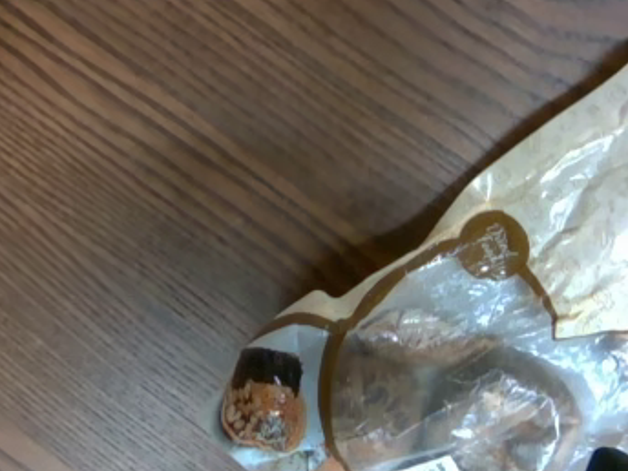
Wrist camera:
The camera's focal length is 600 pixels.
### Which is closer to where the photo was taken from, point (88, 225) or point (612, 316)?
(A) point (612, 316)
(B) point (88, 225)
A

### What's the as-the-crow-flies distance from point (179, 30) to point (408, 72)?
(A) 0.09 metres
(B) 0.13 metres
A

### what's the real distance point (453, 33) to point (464, 249)
(A) 0.08 metres
(B) 0.02 metres
(C) 0.16 metres
(D) 0.04 metres
A

### how far is it point (331, 179) to point (612, 316)
(A) 0.07 metres
(B) 0.10 metres
B

### What is the distance between the camera and point (453, 33)?
(A) 0.08 metres
(B) 0.22 metres
(C) 0.05 metres
(D) 0.13 metres
B

### Let me know the depth of point (464, 249).
(A) 0.14 metres
(B) 0.21 metres
(C) 0.30 metres
B

